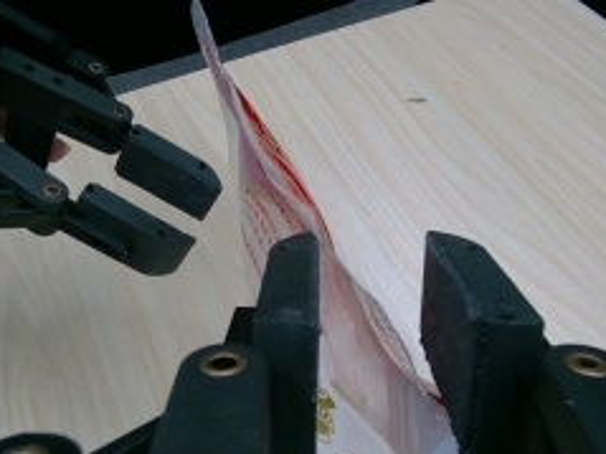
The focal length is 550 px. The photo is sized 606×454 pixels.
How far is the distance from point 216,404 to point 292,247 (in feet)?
0.14

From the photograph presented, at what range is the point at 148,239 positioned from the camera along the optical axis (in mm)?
186

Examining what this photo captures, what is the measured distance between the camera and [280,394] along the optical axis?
0.08m

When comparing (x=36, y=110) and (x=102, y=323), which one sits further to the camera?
(x=102, y=323)

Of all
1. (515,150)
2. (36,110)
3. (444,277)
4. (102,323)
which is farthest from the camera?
(515,150)

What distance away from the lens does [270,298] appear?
8.0 cm

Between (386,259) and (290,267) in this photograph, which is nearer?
(290,267)

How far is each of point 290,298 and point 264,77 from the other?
0.38 metres

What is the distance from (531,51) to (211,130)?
275mm

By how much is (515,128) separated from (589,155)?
0.181 ft

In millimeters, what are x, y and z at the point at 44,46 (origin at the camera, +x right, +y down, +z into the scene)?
(-97, -68, 213)

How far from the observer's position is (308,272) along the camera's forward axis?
0.09 meters

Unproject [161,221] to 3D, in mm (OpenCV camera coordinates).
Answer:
(-48, -2, 190)

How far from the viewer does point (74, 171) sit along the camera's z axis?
0.38 meters

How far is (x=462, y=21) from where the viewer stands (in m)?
0.49

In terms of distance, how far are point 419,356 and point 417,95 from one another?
218mm

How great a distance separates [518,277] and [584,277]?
0.134 ft

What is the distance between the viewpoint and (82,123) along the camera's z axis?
0.22 m

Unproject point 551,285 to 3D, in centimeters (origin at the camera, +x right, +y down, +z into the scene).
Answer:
(14.9, 3.5, 32.4)

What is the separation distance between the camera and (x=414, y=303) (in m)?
0.32

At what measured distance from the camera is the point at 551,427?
66 millimetres

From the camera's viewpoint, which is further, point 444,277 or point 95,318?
point 95,318

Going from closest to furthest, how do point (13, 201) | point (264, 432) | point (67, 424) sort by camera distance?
point (264, 432)
point (13, 201)
point (67, 424)
